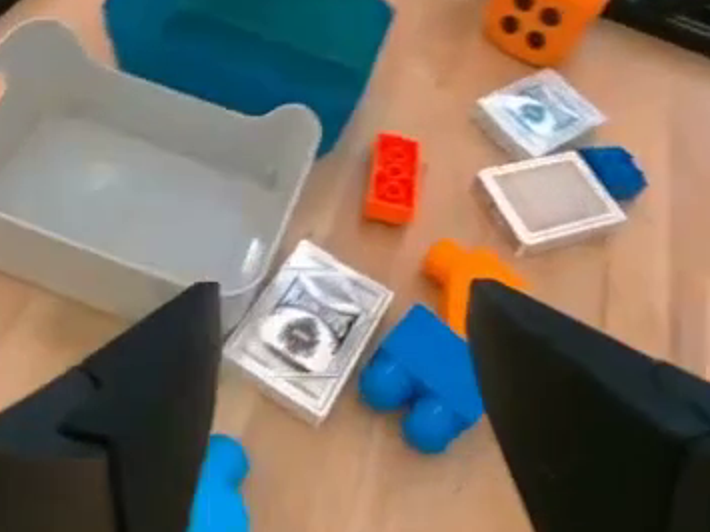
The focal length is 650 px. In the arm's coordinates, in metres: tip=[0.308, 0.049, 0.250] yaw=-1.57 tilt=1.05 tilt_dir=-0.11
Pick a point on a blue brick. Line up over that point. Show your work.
Blue brick: at (423, 373)
Going straight down, the gripper lands: below the image
Offset right in the image ≈ 0.108 m
Offset up in the image ≈ 0.091 m
Image right, in the arm's axes = (cos(yaw), sin(yaw)) = (cos(-1.57), sin(-1.57)) = (0.001, -1.000)
Image up, in the arm's axes = (-sin(yaw), cos(yaw)) = (1.000, 0.001)
Move = offset right × image right + offset up × image up = 0.108 × (0.001, -1.000) + 0.091 × (1.000, 0.001) = (0.091, -0.108) m
Target = tip + move = (0.308, 0.049) + (0.091, -0.108) = (0.399, -0.059) m
Length of the move = √(0.091² + (-0.108)²) = 0.141 m
Lined up before moving (within 0.02 m)? 0.141 ≥ 0.02, so no
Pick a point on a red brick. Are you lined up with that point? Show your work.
Red brick: at (395, 181)
Going straight down, the gripper lands: below the image
Offset right in the image ≈ 0.110 m
Offset up in the image ≈ 0.231 m
Image right, in the arm's axes = (cos(yaw), sin(yaw)) = (cos(-1.57), sin(-1.57)) = (0.001, -1.000)
Image up, in the arm's axes = (-sin(yaw), cos(yaw)) = (1.000, 0.001)
Move = offset right × image right + offset up × image up = 0.110 × (0.001, -1.000) + 0.231 × (1.000, 0.001) = (0.231, -0.110) m
Target = tip + move = (0.308, 0.049) + (0.231, -0.110) = (0.539, -0.061) m
Length of the move = √(0.231² + (-0.110)²) = 0.256 m
Lined up (within 0.02 m)? 0.256 ≥ 0.02, so no
